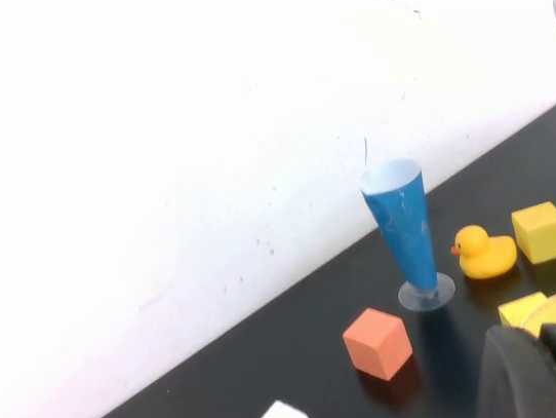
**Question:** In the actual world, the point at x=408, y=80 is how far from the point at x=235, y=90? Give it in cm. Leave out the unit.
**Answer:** 22.7

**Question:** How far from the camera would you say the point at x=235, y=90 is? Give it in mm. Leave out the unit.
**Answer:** 616

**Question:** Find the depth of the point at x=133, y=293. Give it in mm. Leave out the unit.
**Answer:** 606

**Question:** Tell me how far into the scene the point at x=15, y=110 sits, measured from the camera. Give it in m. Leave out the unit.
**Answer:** 0.519

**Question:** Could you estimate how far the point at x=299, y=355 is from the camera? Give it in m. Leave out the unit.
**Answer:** 0.580

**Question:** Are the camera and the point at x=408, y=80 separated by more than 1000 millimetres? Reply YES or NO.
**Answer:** NO

